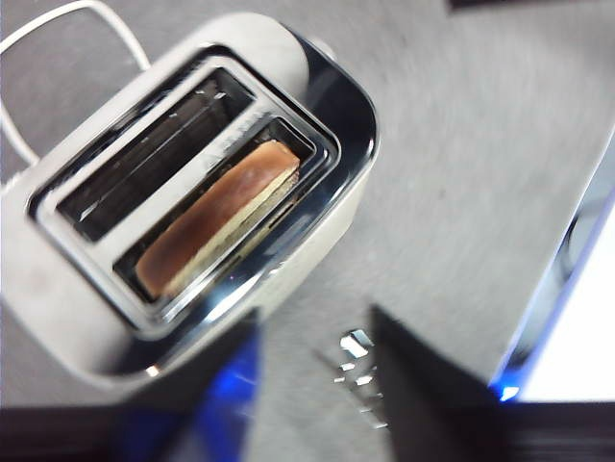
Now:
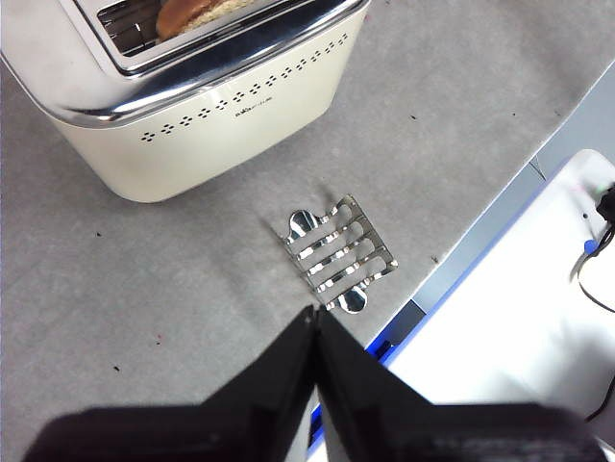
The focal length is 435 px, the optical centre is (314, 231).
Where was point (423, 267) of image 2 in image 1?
[491, 361]
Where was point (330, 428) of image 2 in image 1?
on the gripper
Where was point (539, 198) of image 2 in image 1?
[601, 245]
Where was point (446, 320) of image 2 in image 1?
hidden
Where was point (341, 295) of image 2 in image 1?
hidden
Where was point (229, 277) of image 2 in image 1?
[296, 424]
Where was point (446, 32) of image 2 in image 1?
[453, 90]
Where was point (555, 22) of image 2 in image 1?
[569, 41]
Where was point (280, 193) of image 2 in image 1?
[325, 318]
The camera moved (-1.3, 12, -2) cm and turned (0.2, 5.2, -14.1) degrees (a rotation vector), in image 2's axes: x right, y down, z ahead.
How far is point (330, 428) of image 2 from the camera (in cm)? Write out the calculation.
Match in image 1: it moves with the camera, so can't triangulate
Estimated depth: about 10.0 cm
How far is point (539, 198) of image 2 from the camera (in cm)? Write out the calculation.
Match in image 1: (601, 245)
Lens distortion: small
With the camera's turn undone = (601, 245) rotated by (-0.2, -5.2, 14.1) degrees = (536, 307)
Shift in y = 307 - 198 = 109 px
Pixels from centre = 307 - 231 = 76 px
Depth = (focal length * move down - pixels from centre * move ahead) / shift = (435 * 12 - 76 * (-2)) / 109 = (5220 - (-152)) / 109 = 5372 / 109 = 49.3 cm
